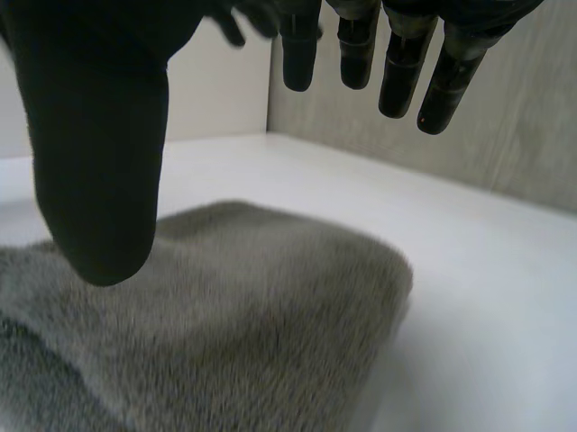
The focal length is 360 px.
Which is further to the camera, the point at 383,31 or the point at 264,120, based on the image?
the point at 264,120

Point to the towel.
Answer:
[235, 315]

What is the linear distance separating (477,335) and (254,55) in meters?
0.791

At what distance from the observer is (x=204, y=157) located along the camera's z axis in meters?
0.674

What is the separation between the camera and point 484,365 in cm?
23.3

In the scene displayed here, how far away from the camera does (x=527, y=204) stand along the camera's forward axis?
0.571 metres

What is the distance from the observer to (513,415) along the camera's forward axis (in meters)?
0.199

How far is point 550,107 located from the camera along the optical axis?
0.528 metres

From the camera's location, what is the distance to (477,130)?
60.5 centimetres

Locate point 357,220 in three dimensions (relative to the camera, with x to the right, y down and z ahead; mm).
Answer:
(92, 10, 456)

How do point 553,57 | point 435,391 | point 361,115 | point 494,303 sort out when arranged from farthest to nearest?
point 361,115 > point 553,57 > point 494,303 > point 435,391

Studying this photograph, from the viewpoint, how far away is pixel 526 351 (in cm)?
24.9

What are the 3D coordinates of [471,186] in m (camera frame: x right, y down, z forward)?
(0.333, -0.047, 0.631)

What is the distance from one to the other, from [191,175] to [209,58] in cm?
34.9

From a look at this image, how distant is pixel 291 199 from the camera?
0.515 m

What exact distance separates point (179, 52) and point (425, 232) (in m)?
0.603

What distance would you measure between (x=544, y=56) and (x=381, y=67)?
0.271 m

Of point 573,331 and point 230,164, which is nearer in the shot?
point 573,331
